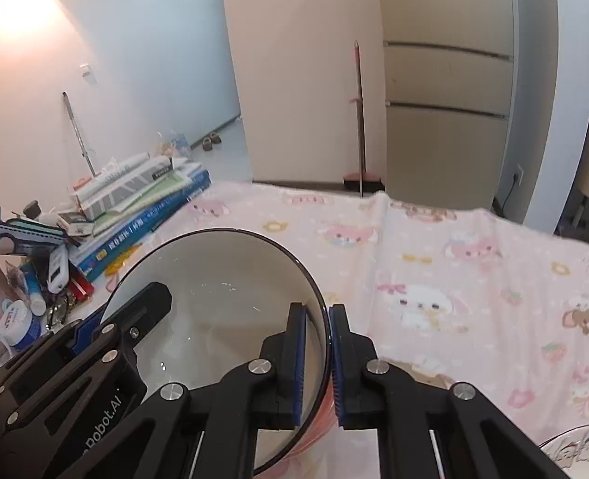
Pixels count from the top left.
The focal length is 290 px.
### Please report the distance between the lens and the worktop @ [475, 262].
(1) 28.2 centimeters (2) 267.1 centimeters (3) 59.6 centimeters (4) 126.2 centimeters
(1)

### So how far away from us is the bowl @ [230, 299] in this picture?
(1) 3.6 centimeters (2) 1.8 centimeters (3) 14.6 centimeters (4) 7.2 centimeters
(3)

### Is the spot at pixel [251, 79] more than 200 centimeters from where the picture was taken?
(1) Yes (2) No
(2)

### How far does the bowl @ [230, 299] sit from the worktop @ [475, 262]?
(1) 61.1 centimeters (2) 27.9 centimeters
(2)

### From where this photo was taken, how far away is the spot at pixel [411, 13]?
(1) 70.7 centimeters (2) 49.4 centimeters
(1)

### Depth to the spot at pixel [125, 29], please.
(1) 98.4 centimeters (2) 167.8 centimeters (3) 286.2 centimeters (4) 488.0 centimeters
(2)

